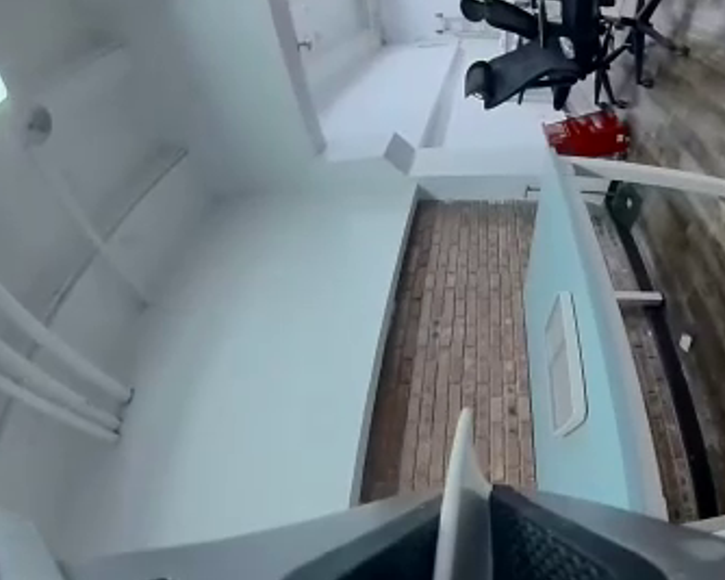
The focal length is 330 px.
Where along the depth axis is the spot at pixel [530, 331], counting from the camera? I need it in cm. approximately 127.0 centimeters
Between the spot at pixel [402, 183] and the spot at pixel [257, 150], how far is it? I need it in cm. approximately 113.8 centimeters
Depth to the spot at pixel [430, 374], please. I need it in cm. approximately 143.7 centimeters
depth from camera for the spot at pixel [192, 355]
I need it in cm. approximately 178.7 centimeters
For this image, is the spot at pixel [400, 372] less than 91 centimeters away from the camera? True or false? false
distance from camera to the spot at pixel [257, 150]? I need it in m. approximately 2.530 meters
